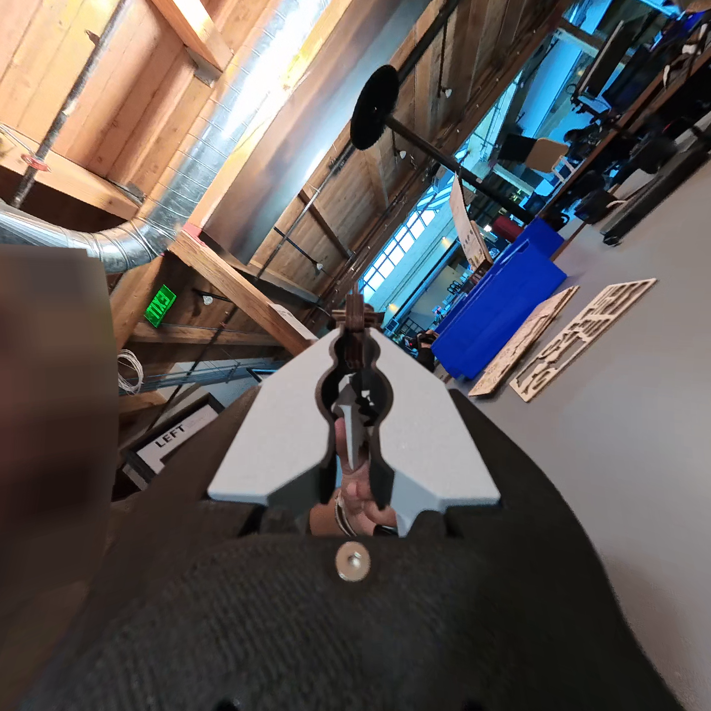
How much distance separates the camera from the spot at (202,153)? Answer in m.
about 1.93 meters
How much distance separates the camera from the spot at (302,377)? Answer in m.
about 0.10 meters
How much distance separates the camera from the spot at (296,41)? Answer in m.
about 1.89 meters
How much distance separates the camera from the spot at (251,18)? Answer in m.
about 2.19 meters
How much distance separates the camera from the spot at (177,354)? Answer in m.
about 4.24 meters
